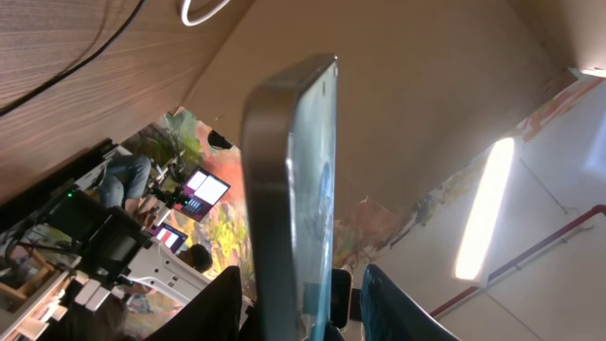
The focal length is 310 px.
[request] Can you tell how far point [431, 184] is from the camera? Reply in plain English.
[reply] As far as I can tell, point [431, 184] is 103.0 centimeters from the camera.
[request] Which is closer: point [539, 99], point [576, 314]? Reply in plain English.
[reply] For point [539, 99] versus point [576, 314], closer to the camera is point [539, 99].
[request] I want to know how far point [514, 219] is from the camera. Reply in plain English.
[reply] The range from the camera to point [514, 219] is 236.1 centimeters.
[request] Which object has the greater depth, point [238, 80] or point [378, 200]? Reply in plain English.
[reply] When point [238, 80] and point [378, 200] are compared by camera distance, the farther is point [378, 200].
